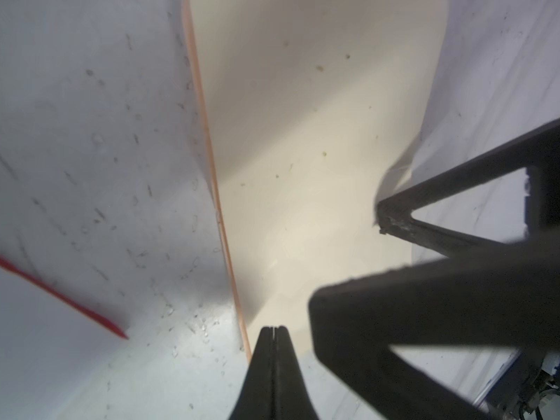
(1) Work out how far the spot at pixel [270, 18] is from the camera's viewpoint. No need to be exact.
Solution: 0.08 metres
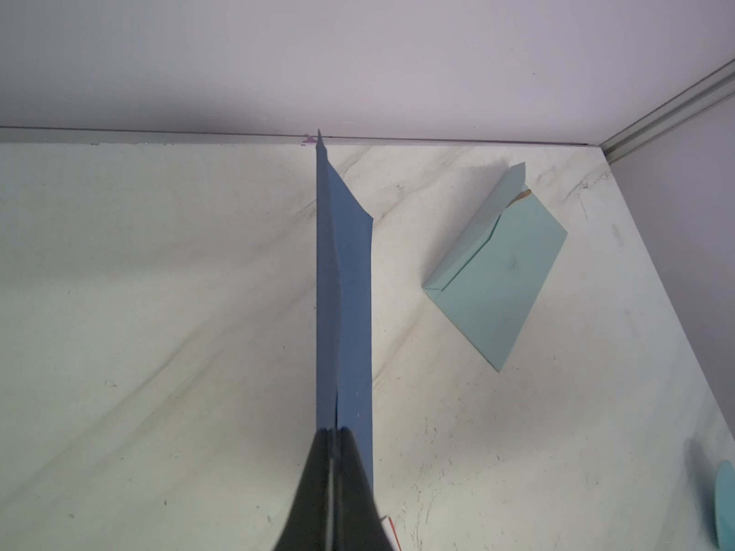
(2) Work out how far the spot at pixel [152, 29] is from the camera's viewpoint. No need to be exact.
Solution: 0.19 metres
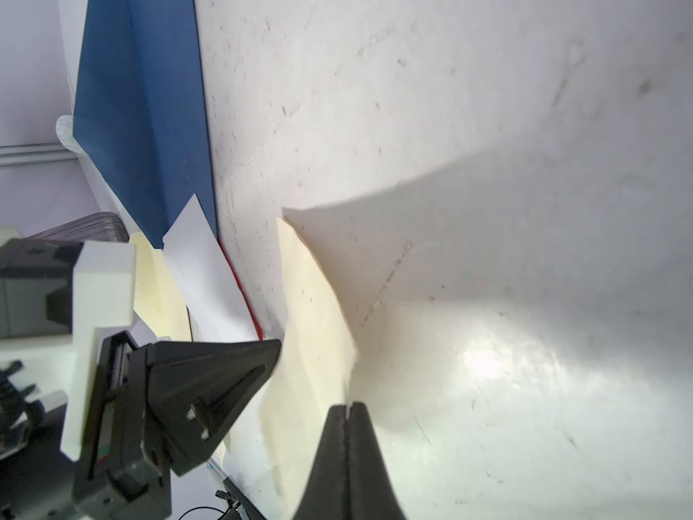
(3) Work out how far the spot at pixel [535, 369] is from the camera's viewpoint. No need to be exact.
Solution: 0.09 metres
